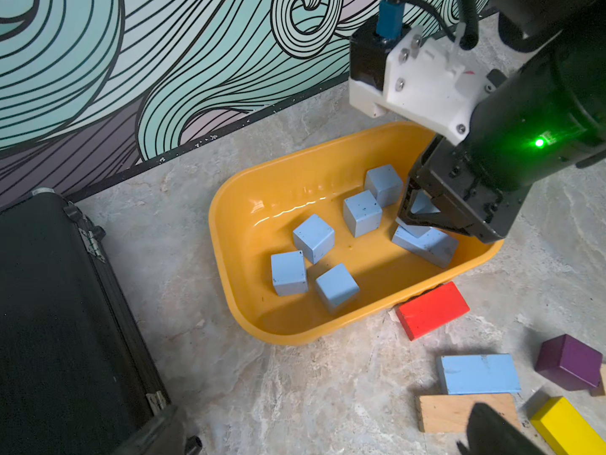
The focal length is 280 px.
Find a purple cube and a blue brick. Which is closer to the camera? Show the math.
Purple cube: pixel (567, 361), depth: about 22.7 cm
Blue brick: pixel (424, 247), depth: about 28.9 cm
Depths: 22.7 < 28.9
Closer: purple cube
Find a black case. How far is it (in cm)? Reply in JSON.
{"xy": [12, 345], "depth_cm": 20.4}
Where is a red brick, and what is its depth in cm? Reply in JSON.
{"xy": [432, 309], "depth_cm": 26.3}
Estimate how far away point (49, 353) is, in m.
0.202
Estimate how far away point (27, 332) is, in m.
0.208
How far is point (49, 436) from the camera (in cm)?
17.9
